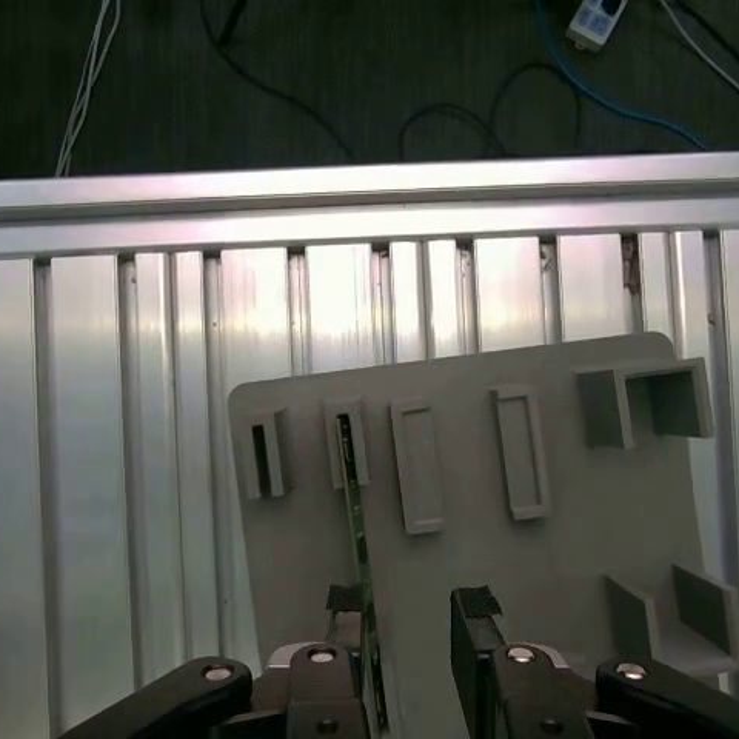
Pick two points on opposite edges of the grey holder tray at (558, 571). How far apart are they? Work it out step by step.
Actual size ≈ 20.6 cm
Edges: (249, 573), (695, 514)
Apparent size = √((695 − 249)² + (573 − 514)²) = 450 px
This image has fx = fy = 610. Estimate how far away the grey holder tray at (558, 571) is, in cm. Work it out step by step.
Depth = focal length × actual size / apparent size = 610 × 20.6 / 450 = 27.9 cm
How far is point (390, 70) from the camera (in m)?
1.134
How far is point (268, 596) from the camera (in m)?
0.274
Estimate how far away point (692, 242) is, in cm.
29.0
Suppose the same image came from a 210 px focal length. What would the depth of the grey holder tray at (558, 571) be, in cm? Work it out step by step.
Depth = focal length × actual size / apparent size = 210 × 20.6 / 450 = 9.6 cm
